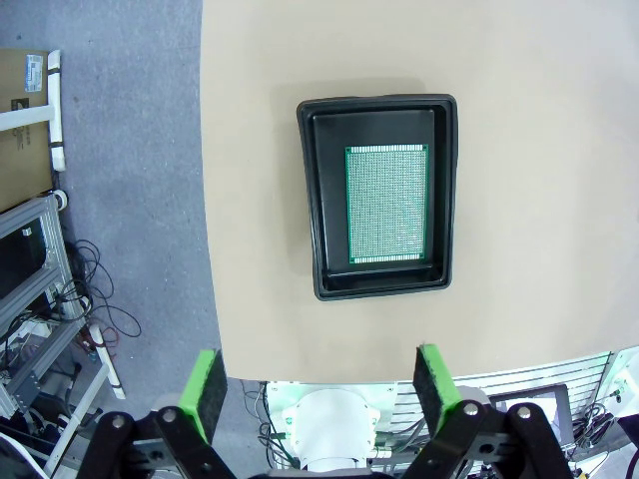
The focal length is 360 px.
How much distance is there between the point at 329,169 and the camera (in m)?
0.334

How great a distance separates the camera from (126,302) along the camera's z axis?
1.454 meters

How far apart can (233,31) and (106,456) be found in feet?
1.085

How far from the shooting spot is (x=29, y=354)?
1330 millimetres

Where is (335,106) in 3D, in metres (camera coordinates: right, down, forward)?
(0.013, -0.115, 0.287)

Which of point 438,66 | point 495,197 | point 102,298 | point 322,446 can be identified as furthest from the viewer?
point 102,298

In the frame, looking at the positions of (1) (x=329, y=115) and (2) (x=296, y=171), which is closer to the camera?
(1) (x=329, y=115)

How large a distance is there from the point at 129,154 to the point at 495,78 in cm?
127.1

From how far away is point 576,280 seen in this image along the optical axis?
389 millimetres

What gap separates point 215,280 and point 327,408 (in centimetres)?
34.8

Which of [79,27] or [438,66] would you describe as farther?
[79,27]

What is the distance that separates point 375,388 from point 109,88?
51.41 inches

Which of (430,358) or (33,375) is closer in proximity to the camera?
(430,358)

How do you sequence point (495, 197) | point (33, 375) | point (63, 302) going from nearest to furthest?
point (495, 197)
point (33, 375)
point (63, 302)

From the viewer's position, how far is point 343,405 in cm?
59.8

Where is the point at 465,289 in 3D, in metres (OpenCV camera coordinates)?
(0.168, 0.053, 0.390)

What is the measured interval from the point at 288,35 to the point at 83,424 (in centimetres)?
241.2

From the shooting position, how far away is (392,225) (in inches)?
14.06

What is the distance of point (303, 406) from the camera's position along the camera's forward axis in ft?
1.991

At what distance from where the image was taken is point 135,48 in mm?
1028

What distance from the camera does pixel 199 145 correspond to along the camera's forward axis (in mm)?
1189

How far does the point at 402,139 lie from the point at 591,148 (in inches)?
9.37

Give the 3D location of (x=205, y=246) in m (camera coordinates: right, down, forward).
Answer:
(-0.445, 0.013, 1.348)
